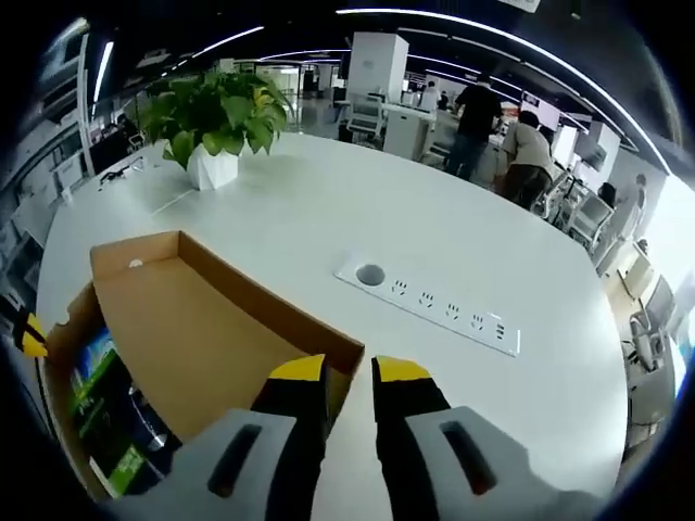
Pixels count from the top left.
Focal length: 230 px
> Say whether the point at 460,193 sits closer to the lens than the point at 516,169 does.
Yes.
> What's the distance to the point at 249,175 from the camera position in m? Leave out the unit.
0.544
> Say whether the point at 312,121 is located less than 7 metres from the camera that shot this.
Yes.
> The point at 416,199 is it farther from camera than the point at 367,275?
Yes.
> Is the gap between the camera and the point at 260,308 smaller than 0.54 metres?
Yes.
